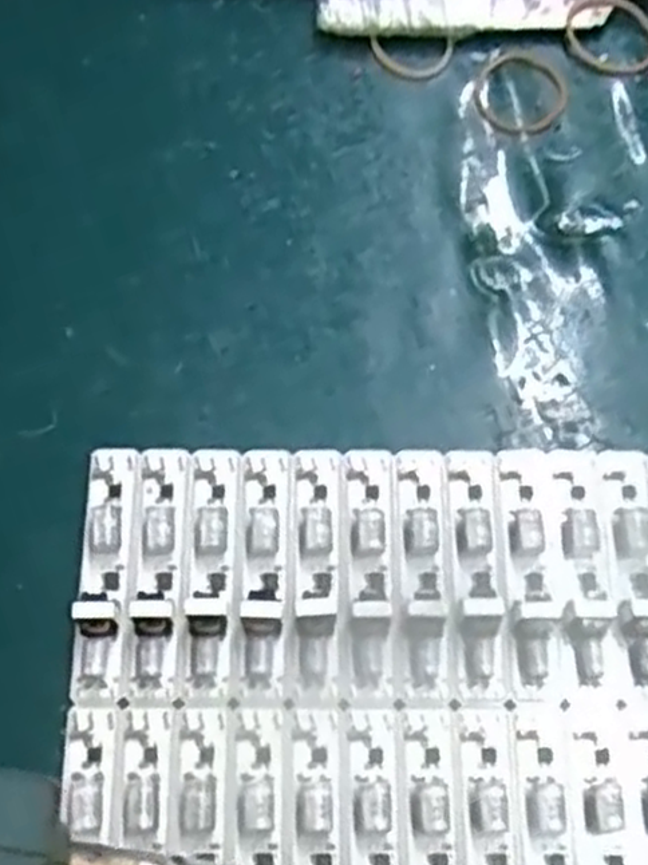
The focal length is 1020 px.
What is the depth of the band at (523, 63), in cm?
34.4
